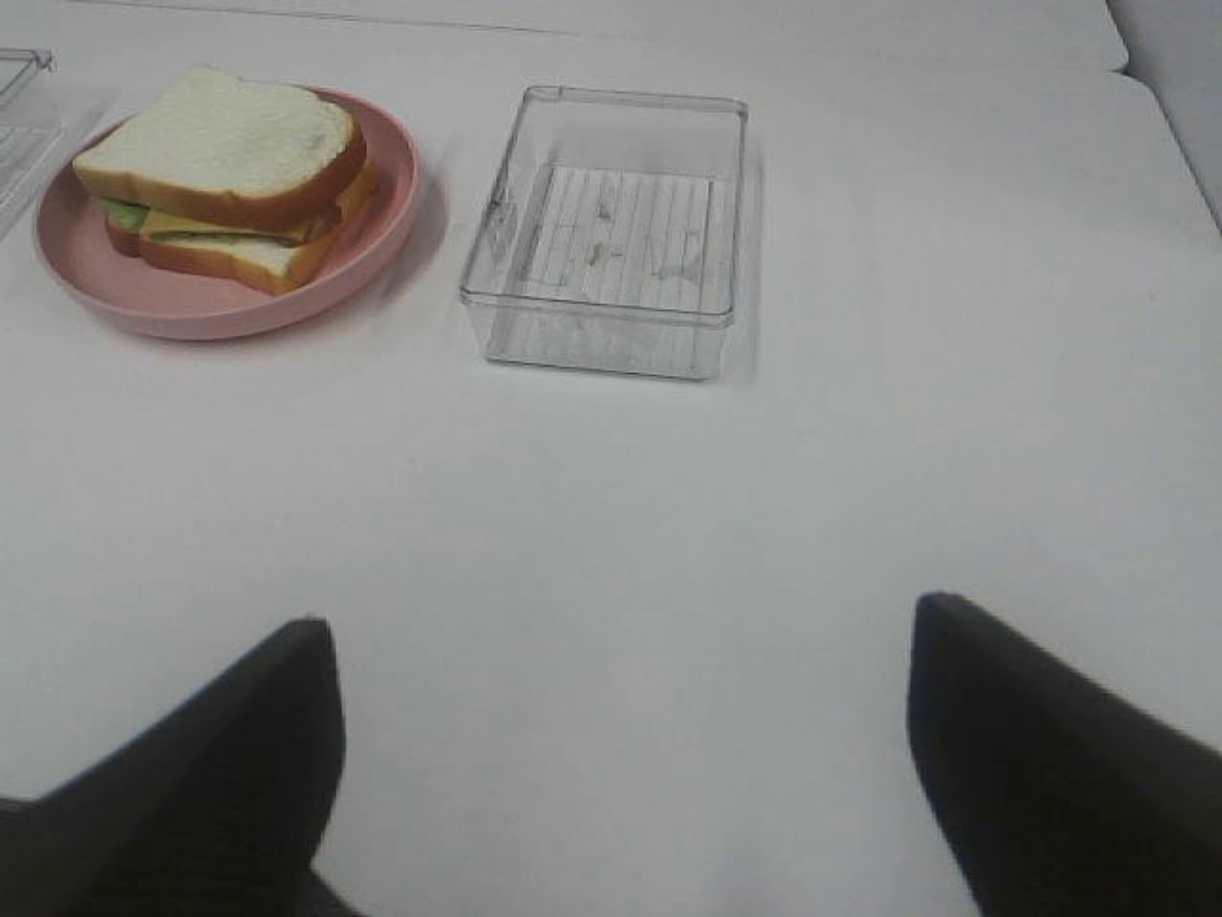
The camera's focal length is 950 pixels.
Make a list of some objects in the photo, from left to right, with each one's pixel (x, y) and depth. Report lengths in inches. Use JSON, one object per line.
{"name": "clear plastic container", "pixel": [31, 127], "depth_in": 24.4}
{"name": "pink plate", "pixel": [73, 245], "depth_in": 20.5}
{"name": "sandwich", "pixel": [224, 174], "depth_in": 19.5}
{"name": "clear plastic container", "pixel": [608, 239], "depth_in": 21.7}

